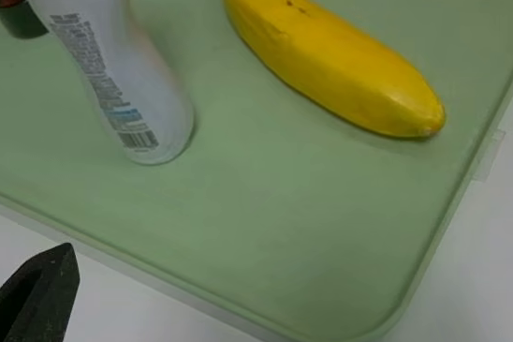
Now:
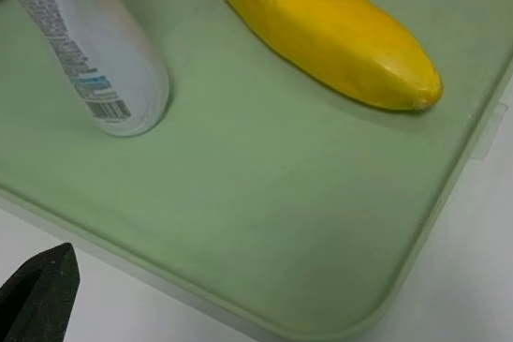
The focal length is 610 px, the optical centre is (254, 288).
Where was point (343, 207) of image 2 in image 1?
[355, 226]
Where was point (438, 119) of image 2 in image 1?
[442, 145]
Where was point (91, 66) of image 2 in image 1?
[125, 100]
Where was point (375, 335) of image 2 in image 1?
out of view
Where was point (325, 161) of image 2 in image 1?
[338, 184]
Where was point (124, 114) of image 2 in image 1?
[153, 144]
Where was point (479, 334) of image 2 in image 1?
[484, 340]
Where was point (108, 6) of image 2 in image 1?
[141, 45]
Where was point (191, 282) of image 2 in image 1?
[214, 295]
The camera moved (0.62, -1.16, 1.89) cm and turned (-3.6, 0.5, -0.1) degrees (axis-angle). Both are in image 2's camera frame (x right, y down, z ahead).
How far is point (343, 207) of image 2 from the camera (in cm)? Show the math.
Match in image 1: (355, 226)
Lens distortion: small
Without the rotation = (355, 226) rotated by (3.6, -0.5, 0.1) degrees = (351, 187)
Shift in y = 187 - 207 = -20 px
Pixels from centre = 187 - 288 = -101 px
Depth = (focal length * move down - pixels from centre * move ahead) / shift = (610 * (-1.16) - (-101) * 1.89) / (-20) = (-707.6 - (-190.89)) / (-20) = -516.71 / (-20) = 25.8 cm
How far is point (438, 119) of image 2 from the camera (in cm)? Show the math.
Match in image 1: (442, 145)
Lens distortion: small
Without the rotation = (442, 145) rotated by (3.6, -0.5, 0.1) degrees = (440, 105)
Shift in y = 105 - 119 = -14 px
Pixels from centre = 105 - 288 = -183 px
Depth = (focal length * move down - pixels from centre * move ahead) / shift = (610 * (-1.16) - (-183) * 1.89) / (-14) = (-707.6 - (-345.87)) / (-14) = -361.73 / (-14) = 25.8 cm
